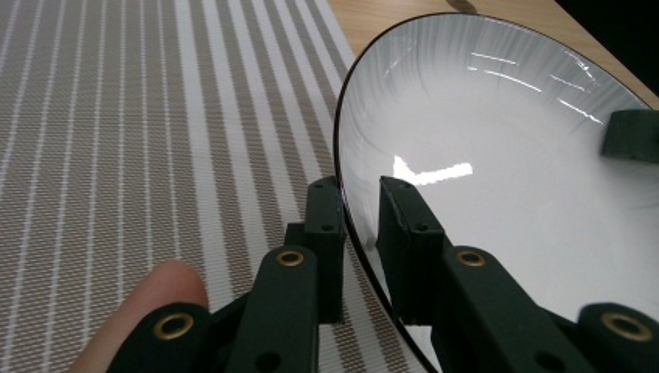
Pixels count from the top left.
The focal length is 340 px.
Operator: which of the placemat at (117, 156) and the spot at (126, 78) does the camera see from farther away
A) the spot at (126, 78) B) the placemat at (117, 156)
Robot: A)
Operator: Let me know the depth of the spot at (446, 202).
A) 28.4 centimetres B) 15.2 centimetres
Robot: B)
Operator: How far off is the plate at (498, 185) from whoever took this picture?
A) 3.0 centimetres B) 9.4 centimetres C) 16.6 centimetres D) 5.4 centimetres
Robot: C)
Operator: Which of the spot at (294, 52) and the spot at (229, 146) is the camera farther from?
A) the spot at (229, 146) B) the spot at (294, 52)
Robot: B)
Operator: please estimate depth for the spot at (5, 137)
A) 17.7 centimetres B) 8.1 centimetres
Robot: A)
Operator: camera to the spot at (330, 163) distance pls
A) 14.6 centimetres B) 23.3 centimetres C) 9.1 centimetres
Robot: B)
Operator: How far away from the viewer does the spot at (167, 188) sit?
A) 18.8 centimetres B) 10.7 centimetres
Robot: A)
